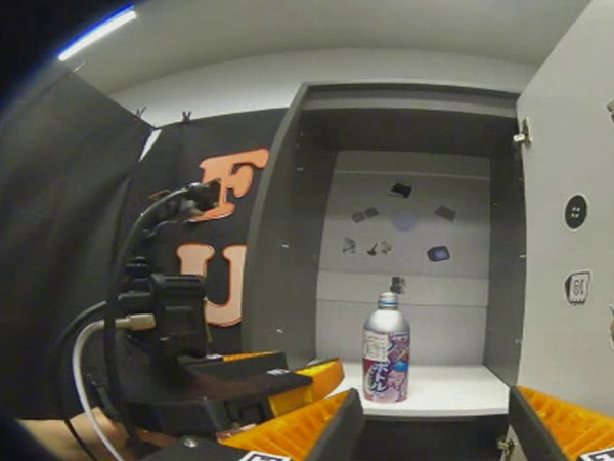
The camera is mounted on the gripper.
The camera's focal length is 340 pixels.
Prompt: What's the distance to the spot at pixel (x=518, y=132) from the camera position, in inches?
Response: Estimated at 19.3 inches.

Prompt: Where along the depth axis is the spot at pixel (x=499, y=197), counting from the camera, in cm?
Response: That's 55.2 centimeters.

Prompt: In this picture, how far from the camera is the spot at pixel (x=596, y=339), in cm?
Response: About 15.8 centimeters from the camera.

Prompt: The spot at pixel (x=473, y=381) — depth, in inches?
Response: 17.5 inches, roughly.

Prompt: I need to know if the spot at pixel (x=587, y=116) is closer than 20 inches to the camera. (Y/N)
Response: Y.

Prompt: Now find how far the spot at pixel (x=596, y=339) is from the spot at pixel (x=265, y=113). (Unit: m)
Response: approx 1.203 meters

